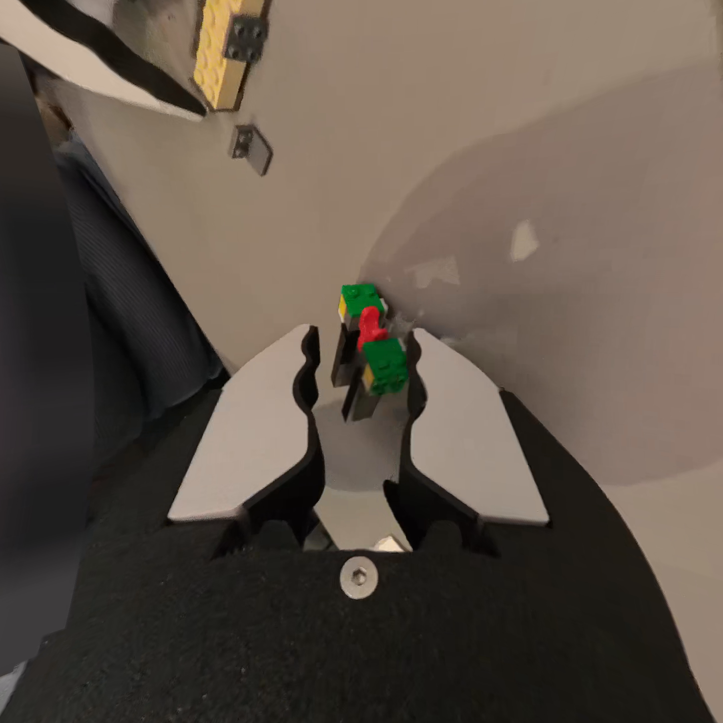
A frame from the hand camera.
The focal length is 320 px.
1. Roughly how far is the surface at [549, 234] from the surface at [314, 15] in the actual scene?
Roughly 111 mm.
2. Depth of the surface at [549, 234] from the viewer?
Roughly 101 mm.
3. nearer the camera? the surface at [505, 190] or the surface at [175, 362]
The surface at [505, 190].
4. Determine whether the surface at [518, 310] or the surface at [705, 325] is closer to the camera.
The surface at [705, 325].
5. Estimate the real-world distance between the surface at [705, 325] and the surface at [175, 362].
Roughly 426 mm.
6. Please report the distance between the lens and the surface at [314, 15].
Roughly 110 mm.
